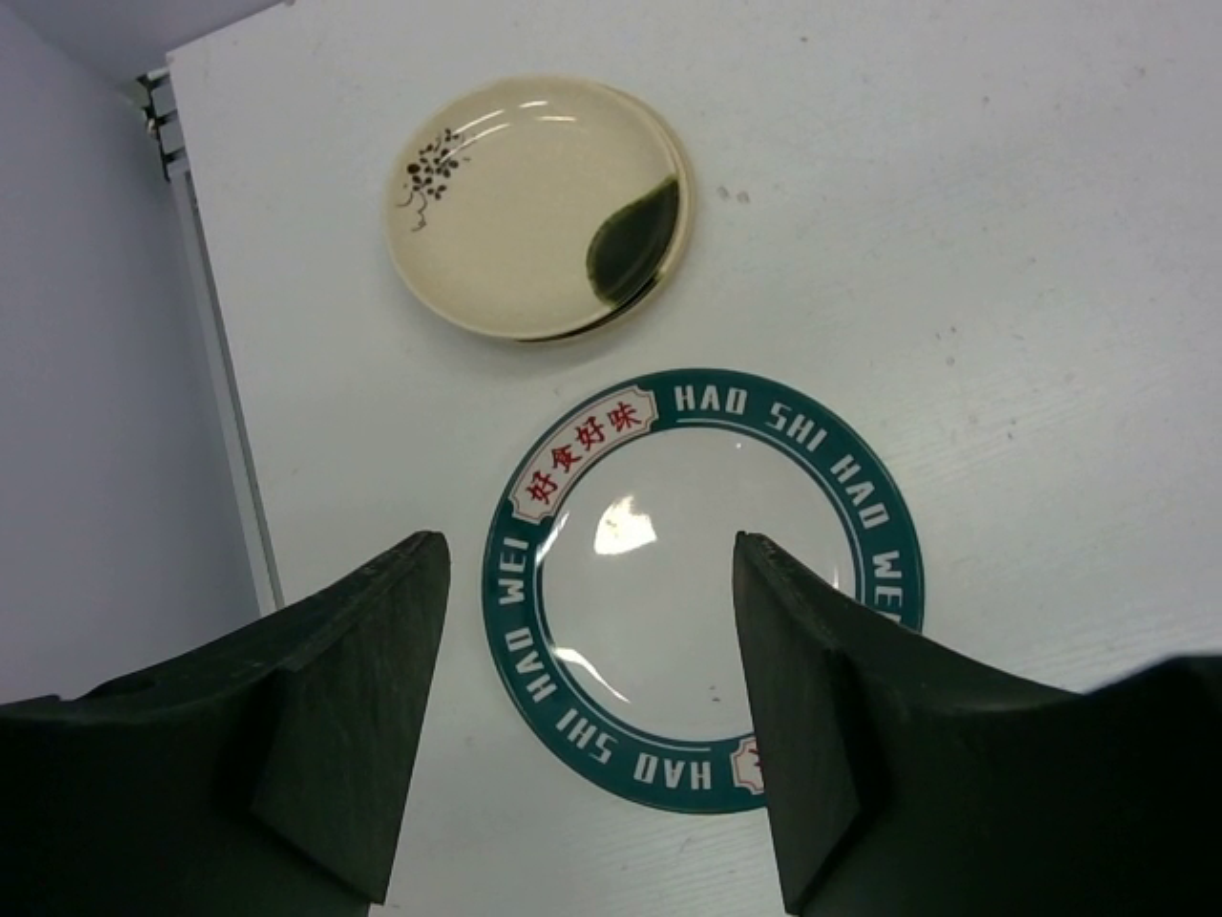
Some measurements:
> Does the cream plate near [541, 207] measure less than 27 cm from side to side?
yes
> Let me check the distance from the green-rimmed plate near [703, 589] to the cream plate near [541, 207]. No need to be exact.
21 cm
